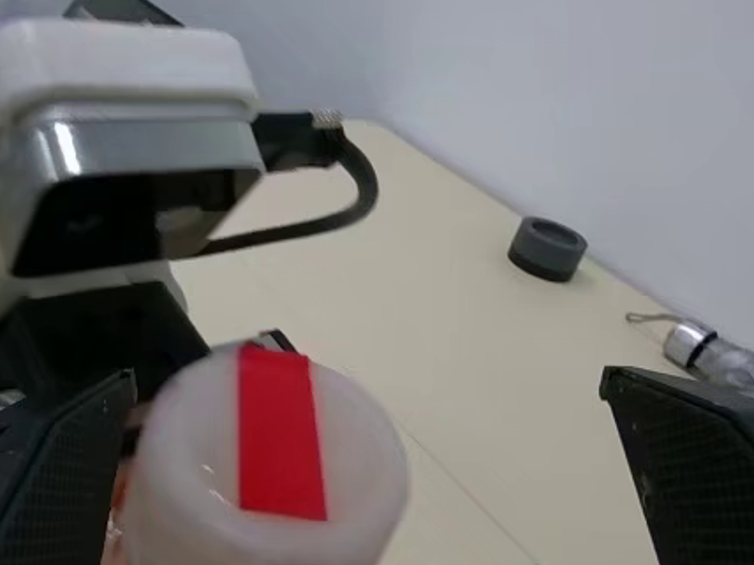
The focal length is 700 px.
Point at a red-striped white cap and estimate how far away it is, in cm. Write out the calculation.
Location: (261, 474)
Endpoints: (140, 442), (377, 561)
Span in the image = √((377 − 140)² + (561 − 442)²) = 265 px
Actual span ≈ 3.8 cm
Depth = focal length × actual span / span in the image = 700 × 3.8 / 265 = 10.0 cm
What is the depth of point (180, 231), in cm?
14.7
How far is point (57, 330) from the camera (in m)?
0.151
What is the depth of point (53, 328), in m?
0.151
